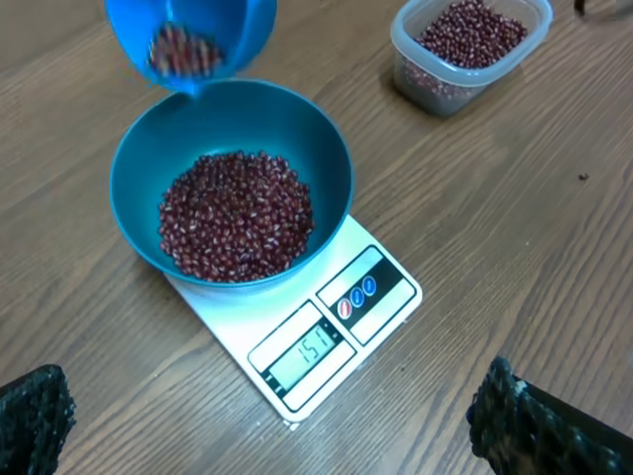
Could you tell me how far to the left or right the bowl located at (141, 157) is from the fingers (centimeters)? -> 10.4 cm left
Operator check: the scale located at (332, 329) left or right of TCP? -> right
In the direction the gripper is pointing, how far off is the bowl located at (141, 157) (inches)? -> 9.6 in
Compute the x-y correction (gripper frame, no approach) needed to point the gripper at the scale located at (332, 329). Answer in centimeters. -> 4.1 cm right, 13.9 cm down
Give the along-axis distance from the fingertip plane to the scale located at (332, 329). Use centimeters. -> 19.9 cm
